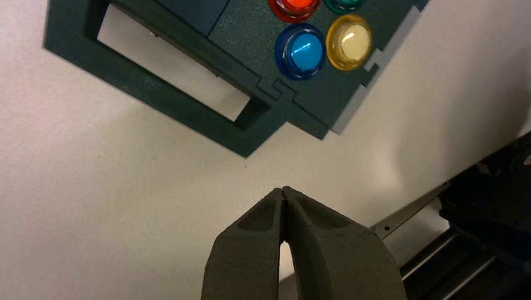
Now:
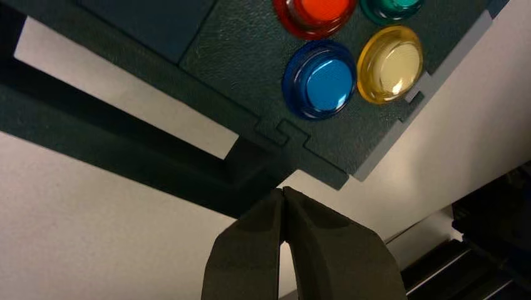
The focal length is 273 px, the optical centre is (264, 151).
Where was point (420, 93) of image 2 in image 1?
[376, 64]
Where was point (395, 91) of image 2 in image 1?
[355, 60]
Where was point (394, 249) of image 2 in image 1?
[392, 245]
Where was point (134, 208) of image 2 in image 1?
[157, 181]
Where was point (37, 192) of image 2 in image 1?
[83, 162]
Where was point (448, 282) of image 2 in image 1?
[440, 265]
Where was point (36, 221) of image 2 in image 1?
[78, 189]
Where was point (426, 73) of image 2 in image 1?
[377, 49]
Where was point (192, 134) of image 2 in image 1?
hidden
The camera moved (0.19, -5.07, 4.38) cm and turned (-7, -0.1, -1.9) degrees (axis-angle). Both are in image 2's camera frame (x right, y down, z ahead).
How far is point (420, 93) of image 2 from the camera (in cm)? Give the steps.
In image 1: (376, 64)
Lens distortion: small
With the camera's turn undone = (376, 64) rotated by (7, 0.1, 1.9) degrees = (385, 30)
Shift in y = 30 - 93 = -63 px
Pixels from centre = 30 - 151 = -121 px
Depth = (focal length · move down - pixels from centre · move ahead) / shift = (273 · (-5.07) - (-121) · 4.38) / (-63) = (-1384.11 - (-529.98)) / (-63) = -854.13 / (-63) = 13.6 cm
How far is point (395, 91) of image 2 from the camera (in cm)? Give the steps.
In image 1: (355, 60)
Lens distortion: small
With the camera's turn undone = (355, 60) rotated by (7, 0.1, 1.9) degrees = (364, 24)
Shift in y = 24 - 91 = -67 px
Pixels from centre = 24 - 151 = -127 px
Depth = (focal length · move down - pixels from centre · move ahead) / shift = (273 · (-5.07) - (-127) · 4.38) / (-67) = (-1384.11 - (-556.26)) / (-67) = -827.85 / (-67) = 12.4 cm
